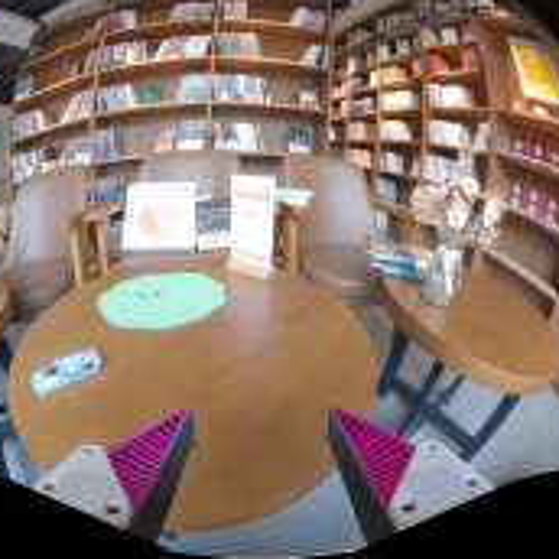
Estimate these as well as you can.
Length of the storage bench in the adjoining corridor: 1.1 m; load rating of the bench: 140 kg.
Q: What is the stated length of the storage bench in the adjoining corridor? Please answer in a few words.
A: 1.1 m
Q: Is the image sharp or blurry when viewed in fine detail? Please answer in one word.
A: Blurry
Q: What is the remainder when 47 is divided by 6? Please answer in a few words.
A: The remainder is 5.
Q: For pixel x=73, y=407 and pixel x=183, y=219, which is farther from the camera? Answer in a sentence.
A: Depth comparison of pixel x=73, y=407 and pixel x=183, y=219: the farther is pixel x=183, y=219.
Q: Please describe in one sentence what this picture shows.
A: The picture shows a gripper with magenta pads facing a round wooden table that holds a light green mat and a small patterned object, with chairs and tall bookshelves behind it.
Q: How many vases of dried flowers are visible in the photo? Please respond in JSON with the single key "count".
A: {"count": 1}
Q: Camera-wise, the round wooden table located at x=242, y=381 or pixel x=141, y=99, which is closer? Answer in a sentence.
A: Comparing how far the round wooden table located at x=242, y=381 and pixel x=141, y=99 are from the camera, the nearer is the round wooden table located at x=242, y=381.
